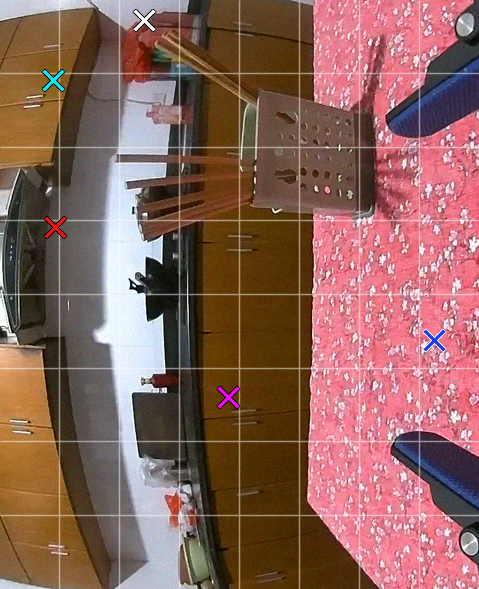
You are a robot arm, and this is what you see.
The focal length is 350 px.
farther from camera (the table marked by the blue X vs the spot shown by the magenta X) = The spot shown by the magenta X
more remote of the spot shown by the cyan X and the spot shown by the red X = The spot shown by the red X
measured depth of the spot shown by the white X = 1.70 m
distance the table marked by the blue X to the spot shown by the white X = 2.41 m
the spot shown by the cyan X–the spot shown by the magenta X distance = 1.93 m
